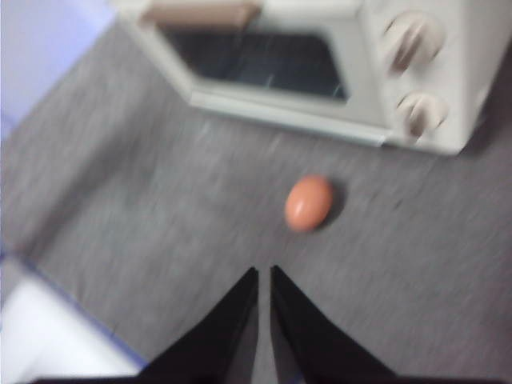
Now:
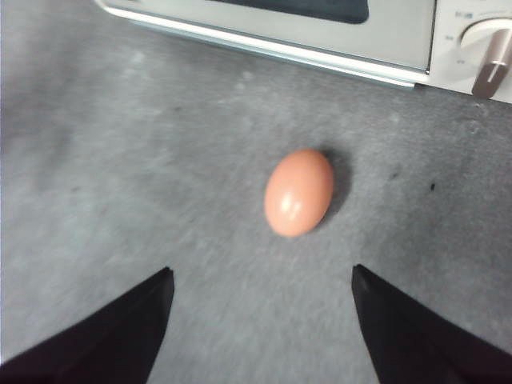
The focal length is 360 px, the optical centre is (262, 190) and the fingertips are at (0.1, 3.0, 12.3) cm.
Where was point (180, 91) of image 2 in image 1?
[232, 149]
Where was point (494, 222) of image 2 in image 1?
[440, 224]
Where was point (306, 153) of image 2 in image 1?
[315, 182]
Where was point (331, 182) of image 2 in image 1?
[330, 197]
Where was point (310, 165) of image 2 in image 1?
[316, 188]
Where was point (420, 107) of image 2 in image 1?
[390, 158]
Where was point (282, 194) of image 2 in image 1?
[296, 204]
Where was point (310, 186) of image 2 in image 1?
[315, 200]
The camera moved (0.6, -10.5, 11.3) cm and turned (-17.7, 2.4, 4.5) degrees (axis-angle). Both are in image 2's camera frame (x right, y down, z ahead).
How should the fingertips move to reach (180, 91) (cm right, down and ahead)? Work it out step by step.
Match in image 1: (232, 149)
Lens distortion: small
With the camera's turn undone = (232, 149) rotated by (17.7, -2.4, -4.5) degrees = (205, 31)
Shift in y = 31 - 91 = -60 px
Pixels from centre = 31 - 190 = -159 px
Depth = (focal length × move down - pixels from centre × move ahead) / shift = (360 × (-10.5) - (-159) × 11.3) / (-60) = (-3780 - (-1796.7)) / (-60) = -1983.3 / (-60) = 33.1 cm
Right of the camera = (x - centre x) × depth / focal length = (180 - 262) × 33.1 / 360 = -7.5 cm
Down from the camera = (y - centre y) × depth / focal length = (91 - 190) × 33.1 / 360 = -9.1 cm
Offset = (right, down, depth) - fingertips = (-7.5, -9.1, 33.1) - (0.1, 3.0, 12.3) = (-7.6, -12.1, 20.8) cm
If I closed now, would that point be between the fingertips? no
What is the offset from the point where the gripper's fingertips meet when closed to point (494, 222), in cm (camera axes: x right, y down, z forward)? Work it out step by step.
Match in image 1: (440, 224)
Lens distortion: small
With the camera's turn undone = (440, 224) rotated by (17.7, -2.4, -4.5) degrees = (423, 98)
Shift in y = 98 - 222 = -124 px
Pixels from centre = 98 - 190 = -92 px
Depth = (focal length × move down - pixels from centre × move ahead) / shift = (360 × (-10.5) - (-92) × 11.3) / (-124) = (-3780 - (-1039.6)) / (-124) = -2740.4 / (-124) = 22.1 cm
Right of the camera ≈ 14.1 cm
Down from the camera ≈ 1.9 cm
Offset = (right, down, depth) - fingertips = (14.1, 1.9, 22.1) - (0.1, 3.0, 12.3) = (14.0, -1.1, 9.8) cm
If I closed now, would that point be between the fingertips? no
